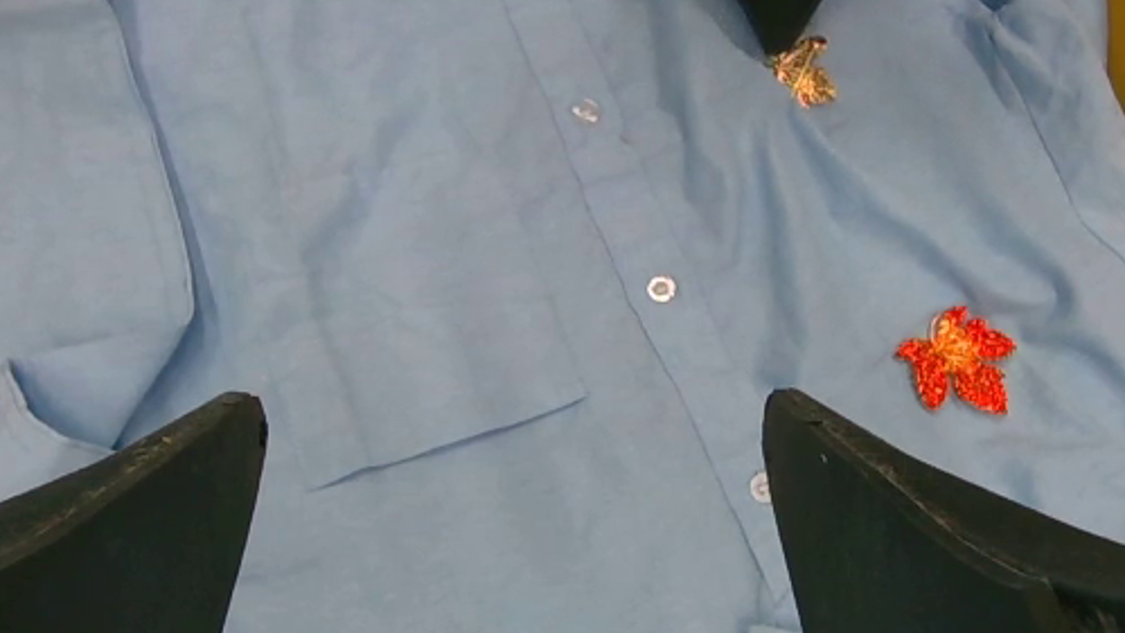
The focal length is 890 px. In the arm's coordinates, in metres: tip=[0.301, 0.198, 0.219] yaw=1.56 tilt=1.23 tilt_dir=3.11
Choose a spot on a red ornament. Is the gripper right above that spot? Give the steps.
Red ornament: at (957, 348)
Where the gripper would land: (506, 532)
Error right in the image ~ 0.183 m
Error up in the image ~ 0.071 m
Image right, in the arm's axes = (cos(yaw), sin(yaw)) = (cos(1.56), sin(1.56)) = (0.011, 1.000)
Image up, in the arm's axes = (-sin(yaw), cos(yaw)) = (-1.000, 0.011)
Move = error right * image right + error up * image up = 0.183 * (0.011, 1.000) + 0.071 * (-1.000, 0.011) = (-0.069, 0.184) m
New position = tip + move = (0.301, 0.198) + (-0.069, 0.184) = (0.232, 0.382) m
Length of the move = sqrt((-0.069)**2 + 0.184**2) = 0.197 m
Lined up (within 0.02 m)? 0.197 >= 0.02, so no
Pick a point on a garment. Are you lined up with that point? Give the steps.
Garment: at (325, 84)
Where the gripper would land: (506, 532)
Error right in the image ~ -0.082 m
Error up in the image ~ 0.194 m
Image right, in the arm's axes = (cos(yaw), sin(yaw)) = (cos(1.56), sin(1.56)) = (0.011, 1.000)
Image up, in the arm's axes = (-sin(yaw), cos(yaw)) = (-1.000, 0.011)
Move = error right * image right + error up * image up = -0.082 * (0.011, 1.000) + 0.194 * (-1.000, 0.011) = (-0.195, -0.080) m
New position = tip + move = (0.301, 0.198) + (-0.195, -0.080) = (0.106, 0.118) m
Length of the move = sqrt((-0.195)**2 + (-0.080)**2) = 0.211 m
Lined up (within 0.02 m)? 0.211 >= 0.02, so no
